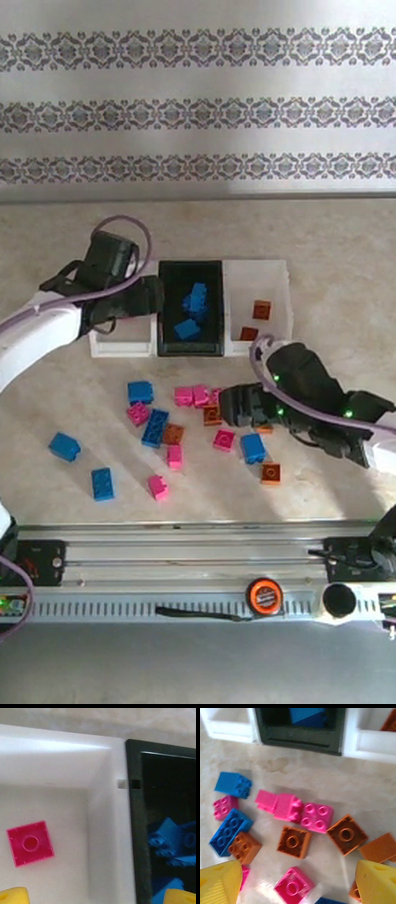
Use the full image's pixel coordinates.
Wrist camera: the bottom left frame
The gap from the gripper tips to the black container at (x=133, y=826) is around 5.9 cm.
